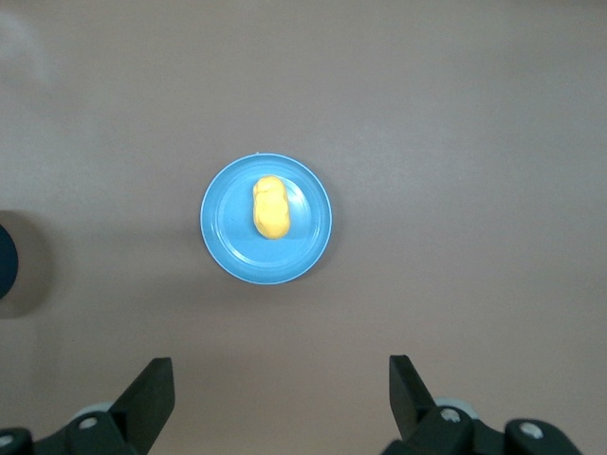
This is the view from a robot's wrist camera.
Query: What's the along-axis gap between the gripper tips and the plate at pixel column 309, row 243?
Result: 40.6 centimetres more.
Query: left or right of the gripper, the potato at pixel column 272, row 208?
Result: From what I can see, left.
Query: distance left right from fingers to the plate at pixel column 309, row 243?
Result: 2.0 centimetres right, roughly.
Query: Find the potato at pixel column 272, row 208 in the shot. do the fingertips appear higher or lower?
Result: The fingertips are lower in the shot.
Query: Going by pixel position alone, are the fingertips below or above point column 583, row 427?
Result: In the photo, the fingertips are above point column 583, row 427.
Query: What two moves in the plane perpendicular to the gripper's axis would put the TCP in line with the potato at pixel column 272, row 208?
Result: It's 3.3 centimetres left and 4.7 centimetres up in the gripper's frame.
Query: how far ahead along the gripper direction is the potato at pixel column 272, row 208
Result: The potato at pixel column 272, row 208 is 36.9 centimetres ahead.
